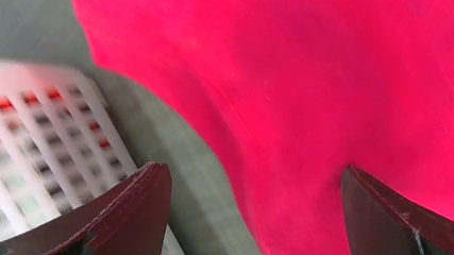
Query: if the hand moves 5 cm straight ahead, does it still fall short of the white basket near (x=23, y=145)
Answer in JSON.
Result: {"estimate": false}
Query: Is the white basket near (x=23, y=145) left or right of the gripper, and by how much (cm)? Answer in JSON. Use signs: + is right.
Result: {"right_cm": -9.7}
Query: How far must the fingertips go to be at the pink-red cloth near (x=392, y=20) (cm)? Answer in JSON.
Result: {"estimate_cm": 7.2}
